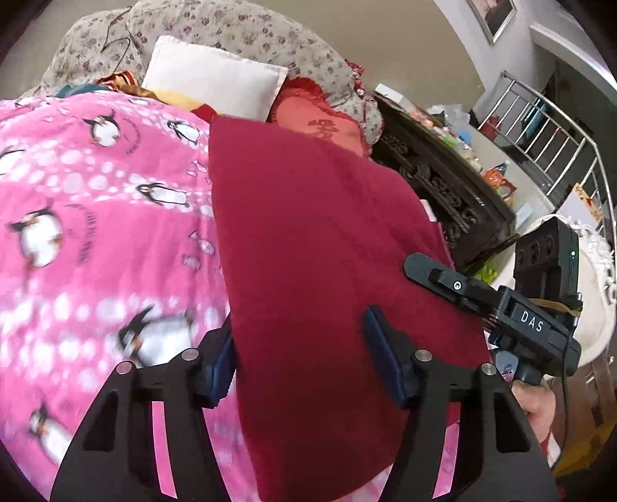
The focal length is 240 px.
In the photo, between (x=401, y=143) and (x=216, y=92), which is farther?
(x=401, y=143)

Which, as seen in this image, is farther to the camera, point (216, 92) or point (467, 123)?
point (467, 123)

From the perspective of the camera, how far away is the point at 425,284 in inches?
5.60

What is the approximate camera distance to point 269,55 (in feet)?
1.811

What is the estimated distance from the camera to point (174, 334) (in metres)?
0.128

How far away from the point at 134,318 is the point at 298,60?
84.5 cm

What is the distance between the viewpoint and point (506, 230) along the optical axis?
71.9cm

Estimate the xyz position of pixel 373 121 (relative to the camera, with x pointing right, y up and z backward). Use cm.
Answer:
(30.1, 57.5, -90.6)

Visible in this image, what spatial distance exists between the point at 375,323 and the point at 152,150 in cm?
26.0

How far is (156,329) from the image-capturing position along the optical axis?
122mm

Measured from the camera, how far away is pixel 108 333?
0.331 ft

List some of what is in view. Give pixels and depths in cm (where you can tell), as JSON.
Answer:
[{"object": "pink penguin blanket", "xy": [96, 217]}, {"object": "red heart cushion", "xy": [323, 122], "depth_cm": 69.3}, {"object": "dark carved cabinet", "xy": [443, 181], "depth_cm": 89.0}, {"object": "floral headboard", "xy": [231, 31]}, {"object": "dark red folded garment", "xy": [316, 247]}, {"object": "white pillow", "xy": [216, 78], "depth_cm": 45.4}]

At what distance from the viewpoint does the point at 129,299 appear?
0.375ft

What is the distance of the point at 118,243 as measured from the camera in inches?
4.72

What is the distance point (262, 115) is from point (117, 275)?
2.068 ft

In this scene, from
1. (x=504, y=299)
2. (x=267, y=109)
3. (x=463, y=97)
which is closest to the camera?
(x=504, y=299)

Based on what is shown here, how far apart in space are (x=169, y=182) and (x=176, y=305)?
13.5 cm

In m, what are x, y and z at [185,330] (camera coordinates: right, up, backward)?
(-0.077, -0.050, -0.133)
